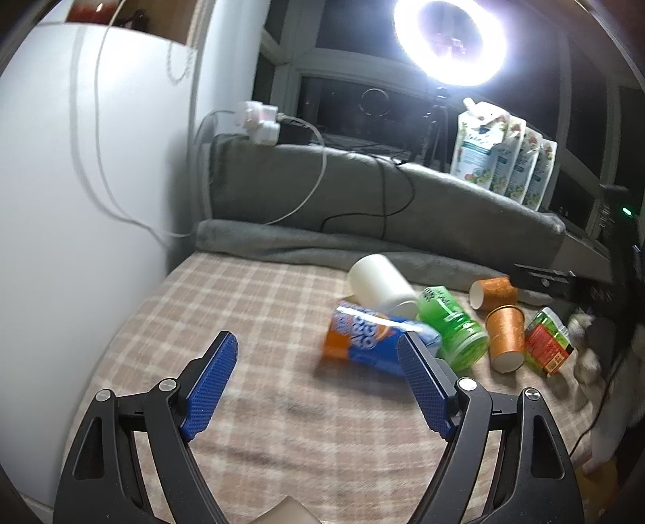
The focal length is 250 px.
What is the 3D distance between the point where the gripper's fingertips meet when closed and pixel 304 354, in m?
0.155

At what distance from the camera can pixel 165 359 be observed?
224 mm

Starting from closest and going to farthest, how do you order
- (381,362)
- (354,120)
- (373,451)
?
(373,451)
(381,362)
(354,120)

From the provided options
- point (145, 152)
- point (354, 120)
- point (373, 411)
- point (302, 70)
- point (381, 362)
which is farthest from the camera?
point (354, 120)

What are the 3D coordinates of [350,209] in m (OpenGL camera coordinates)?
(0.058, 0.103, -0.426)

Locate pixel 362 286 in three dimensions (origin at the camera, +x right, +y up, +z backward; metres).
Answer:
(0.059, -0.025, -0.326)

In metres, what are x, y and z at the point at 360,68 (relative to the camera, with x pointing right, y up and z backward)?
(0.192, 0.897, -0.837)

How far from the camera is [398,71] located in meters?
0.820

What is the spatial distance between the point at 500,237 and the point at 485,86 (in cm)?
106.0

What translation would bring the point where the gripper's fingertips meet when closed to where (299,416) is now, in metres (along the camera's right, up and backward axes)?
(-0.017, -0.104, -0.072)

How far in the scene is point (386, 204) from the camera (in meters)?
0.412

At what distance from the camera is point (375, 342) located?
0.780 ft

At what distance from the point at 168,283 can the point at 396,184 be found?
406 millimetres

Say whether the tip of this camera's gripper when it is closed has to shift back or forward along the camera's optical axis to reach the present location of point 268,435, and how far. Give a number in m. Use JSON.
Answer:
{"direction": "forward", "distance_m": 0.050}

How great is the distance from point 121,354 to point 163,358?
0.193 ft

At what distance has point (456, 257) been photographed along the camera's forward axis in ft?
1.476

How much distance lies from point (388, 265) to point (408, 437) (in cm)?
22.7

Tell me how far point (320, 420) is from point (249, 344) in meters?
0.120

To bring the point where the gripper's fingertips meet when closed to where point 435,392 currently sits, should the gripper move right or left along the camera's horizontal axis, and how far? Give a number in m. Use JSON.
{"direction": "right", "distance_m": 0.042}

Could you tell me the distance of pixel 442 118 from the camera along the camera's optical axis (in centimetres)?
40.1

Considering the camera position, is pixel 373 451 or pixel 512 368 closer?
pixel 373 451

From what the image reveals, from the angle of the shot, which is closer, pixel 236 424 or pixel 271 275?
pixel 236 424

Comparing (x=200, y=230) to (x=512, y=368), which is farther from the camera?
(x=200, y=230)

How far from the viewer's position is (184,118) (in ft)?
1.140

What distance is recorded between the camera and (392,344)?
0.235 m

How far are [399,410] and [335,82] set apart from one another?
123.2 cm

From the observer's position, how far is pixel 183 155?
1.277 ft
